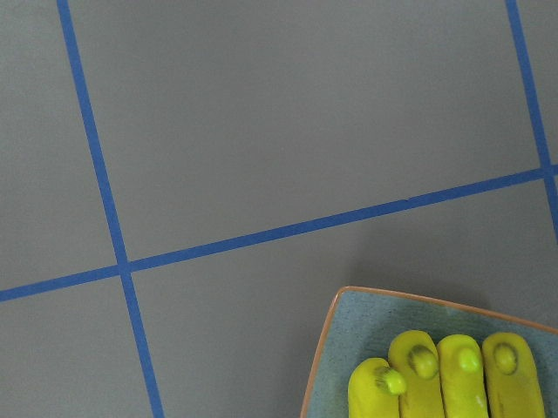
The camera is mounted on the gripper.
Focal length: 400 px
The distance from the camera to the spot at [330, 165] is 37.5cm.
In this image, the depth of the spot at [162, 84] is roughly 37.4cm.
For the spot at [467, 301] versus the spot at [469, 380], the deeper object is the spot at [467, 301].
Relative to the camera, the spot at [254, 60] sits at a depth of 37.3cm.
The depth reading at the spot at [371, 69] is 37.3cm.
